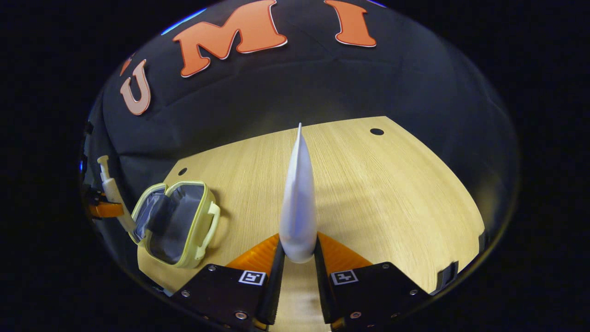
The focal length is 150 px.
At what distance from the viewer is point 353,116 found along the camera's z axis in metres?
0.571

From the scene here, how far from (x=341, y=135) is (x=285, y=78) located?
30.9 cm

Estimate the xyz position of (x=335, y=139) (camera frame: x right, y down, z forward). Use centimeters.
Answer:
(14.1, -12.8, 50.7)

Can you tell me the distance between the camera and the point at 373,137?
0.481 meters

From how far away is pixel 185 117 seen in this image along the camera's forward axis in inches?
17.07

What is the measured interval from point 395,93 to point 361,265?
0.718 meters

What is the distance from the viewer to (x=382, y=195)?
30.9 cm

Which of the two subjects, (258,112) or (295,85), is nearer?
(295,85)

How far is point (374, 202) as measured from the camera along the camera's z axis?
11.82 inches

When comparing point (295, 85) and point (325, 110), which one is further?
point (325, 110)

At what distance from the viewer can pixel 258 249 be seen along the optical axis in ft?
0.345

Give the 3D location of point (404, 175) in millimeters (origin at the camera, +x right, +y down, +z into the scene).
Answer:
(303, 15, 334)

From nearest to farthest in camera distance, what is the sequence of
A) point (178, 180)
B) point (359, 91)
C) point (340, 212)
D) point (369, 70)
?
1. point (340, 212)
2. point (369, 70)
3. point (359, 91)
4. point (178, 180)

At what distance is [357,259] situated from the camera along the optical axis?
0.083 m

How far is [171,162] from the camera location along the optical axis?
60.8cm

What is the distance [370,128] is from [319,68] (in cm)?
32.8

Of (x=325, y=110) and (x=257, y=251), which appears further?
(x=325, y=110)

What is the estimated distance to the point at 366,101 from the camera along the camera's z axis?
50.4 centimetres

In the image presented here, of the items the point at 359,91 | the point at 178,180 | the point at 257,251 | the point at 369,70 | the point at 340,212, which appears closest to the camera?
the point at 257,251

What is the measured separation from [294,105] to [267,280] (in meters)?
0.562

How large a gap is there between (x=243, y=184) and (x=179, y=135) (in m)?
0.429

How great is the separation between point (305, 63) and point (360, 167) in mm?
411

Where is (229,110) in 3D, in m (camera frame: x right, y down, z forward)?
(-0.250, -0.254, 0.474)
